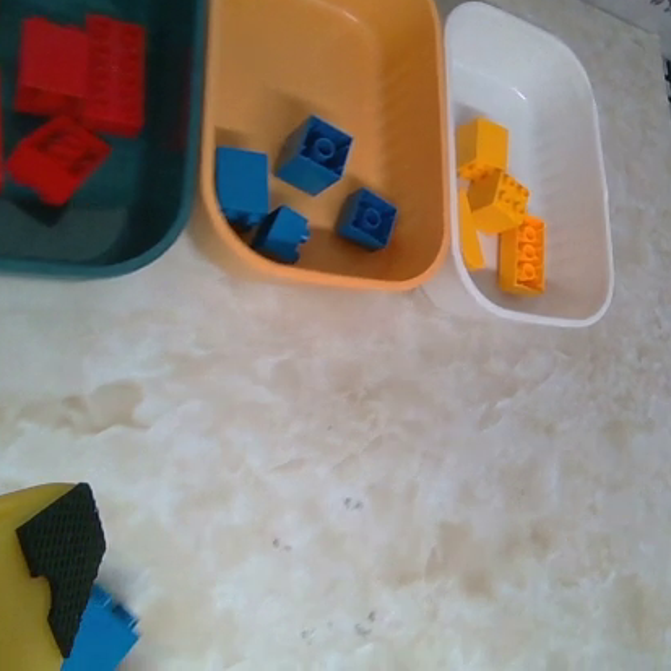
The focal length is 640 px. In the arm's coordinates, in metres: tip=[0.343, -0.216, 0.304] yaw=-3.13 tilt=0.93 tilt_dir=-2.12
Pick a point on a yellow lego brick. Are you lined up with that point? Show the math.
Yellow lego brick: at (522, 247)
Spot straight below the gripper: (60, 486)
Offset right in the picture ≈ 0.307 m
Offset up in the picture ≈ 0.184 m
Picture right, in the arm's axes = (cos(yaw), sin(yaw)) = (cos(-3.13), sin(-3.13)) = (-1.000, -0.012)
Picture up, in the arm's axes = (-sin(yaw), cos(yaw)) = (0.012, -1.000)
Move = offset right × picture right + offset up × picture up = 0.307 × (-1.000, -0.012) + 0.184 × (0.012, -1.000) = (-0.305, -0.188) m
New position = tip + move = (0.343, -0.216) + (-0.305, -0.188) = (0.038, -0.404) m
Length of the move = √((-0.305)² + (-0.188)²) = 0.358 m
Lined up (within 0.02 m)? 0.358 ≥ 0.02, so no
